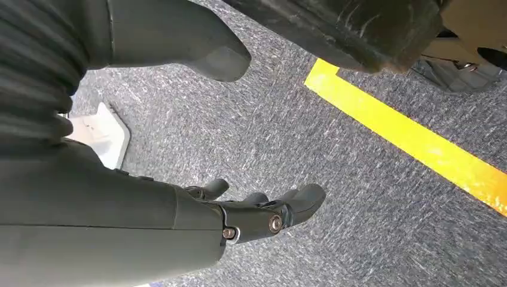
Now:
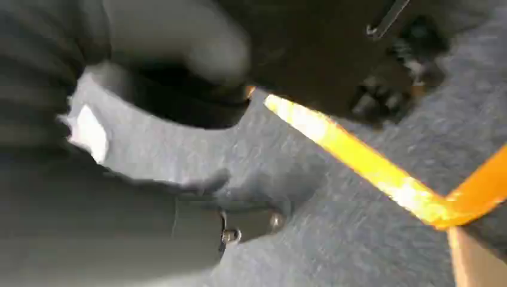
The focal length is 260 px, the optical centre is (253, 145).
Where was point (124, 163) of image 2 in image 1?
[143, 161]
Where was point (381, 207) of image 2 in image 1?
[450, 202]
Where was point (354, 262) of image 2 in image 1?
[415, 265]
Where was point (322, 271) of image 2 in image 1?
[375, 274]
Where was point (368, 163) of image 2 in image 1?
[433, 150]
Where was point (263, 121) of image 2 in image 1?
[302, 105]
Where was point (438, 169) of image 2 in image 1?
out of view
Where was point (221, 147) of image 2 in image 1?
[251, 139]
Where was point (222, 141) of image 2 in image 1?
[252, 133]
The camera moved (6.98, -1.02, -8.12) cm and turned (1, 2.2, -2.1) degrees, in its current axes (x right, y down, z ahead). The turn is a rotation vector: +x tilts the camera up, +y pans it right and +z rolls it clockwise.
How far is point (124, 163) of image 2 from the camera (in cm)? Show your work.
In image 1: (143, 161)
Lens distortion: small
Corrected for the turn = (143, 161) rotated by (-1, -2.2, 2.1) degrees = (130, 162)
Shift in x = 130 - 124 = 6 px, too small to triangulate
Depth ≈ 117.8 cm
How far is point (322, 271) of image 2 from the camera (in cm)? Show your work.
In image 1: (375, 274)
Lens distortion: small
Corrected for the turn = (375, 274) rotated by (-1, -2.2, 2.1) degrees = (359, 282)
Shift in x = 359 - 322 = 37 px
Pixels from centre = 359 - 253 = 106 px
Depth = (focal length · move right - pixels from centre · move ahead) / shift = (260 · 6.98 - 106 · (-8.12)) / 37 = (1814.8 - (-860.72)) / 37 = 2675.52 / 37 = 72.3 cm
